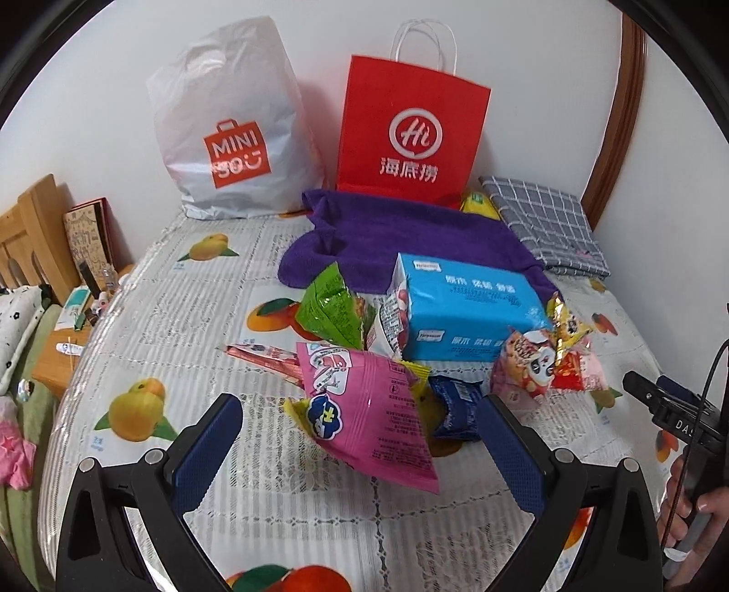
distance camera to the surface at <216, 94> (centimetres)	24.0
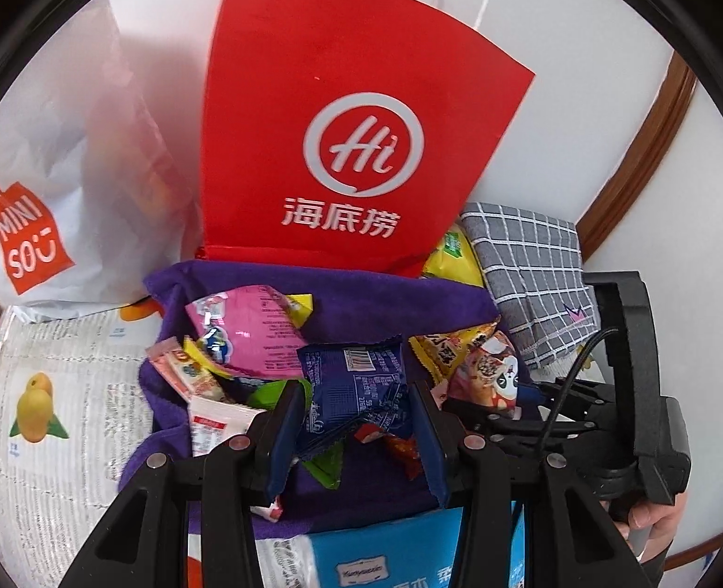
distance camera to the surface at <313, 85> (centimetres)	13.9
